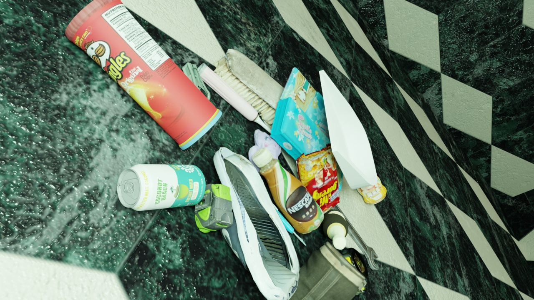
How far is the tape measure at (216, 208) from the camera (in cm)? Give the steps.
Opposite edges: (213, 183), (213, 231)
True span ≈ 6.4 cm
Span in pixels = 231 - 183 = 48 px
Focal length ≈ 380 px
Depth = focal length * true span / span in pixels = 380 * 6.4 / 48 = 50.7 cm
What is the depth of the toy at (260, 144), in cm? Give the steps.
Opposite edges: (254, 130), (277, 158)
True span ≈ 6.7 cm
Span in pixels = sqrt((277 - 254)^2 + (158 - 130)^2) = 36 px
Depth = focal length * true span / span in pixels = 380 * 6.7 / 36 = 70.7 cm
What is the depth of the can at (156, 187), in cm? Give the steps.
Opposite edges: (117, 186), (205, 186)
True span ≈ 11.0 cm
Span in pixels = 205 - 117 = 88 px
Depth = focal length * true span / span in pixels = 380 * 11.0 / 88 = 47.5 cm
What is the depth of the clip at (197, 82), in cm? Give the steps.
Opposite edges: (182, 66), (210, 97)
True span ≈ 7.3 cm
Span in pixels = sqrt((210 - 182)^2 + (97 - 66)^2) = 42 px
Depth = focal length * true span / span in pixels = 380 * 7.3 / 42 = 66.0 cm
